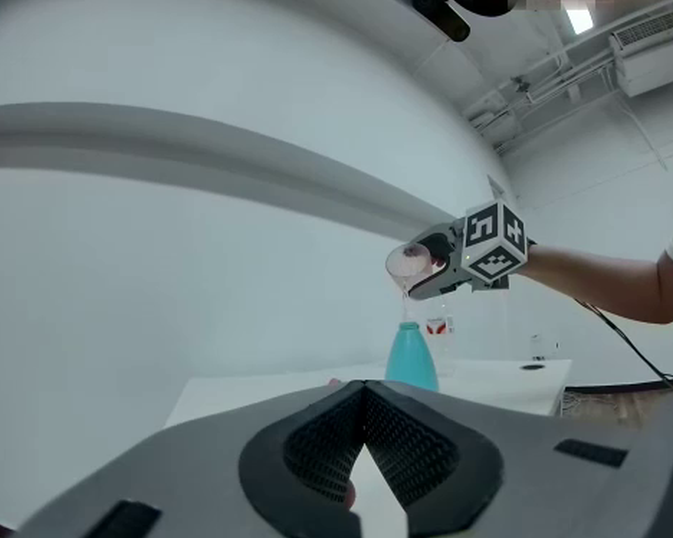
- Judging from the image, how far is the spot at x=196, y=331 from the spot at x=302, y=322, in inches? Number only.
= 13.1
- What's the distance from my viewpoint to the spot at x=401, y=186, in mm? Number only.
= 923
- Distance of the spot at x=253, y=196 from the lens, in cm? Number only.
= 75.3
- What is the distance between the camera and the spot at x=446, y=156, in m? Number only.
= 1.299
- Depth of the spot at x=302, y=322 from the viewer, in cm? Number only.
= 72.6
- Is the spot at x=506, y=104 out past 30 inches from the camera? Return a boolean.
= true
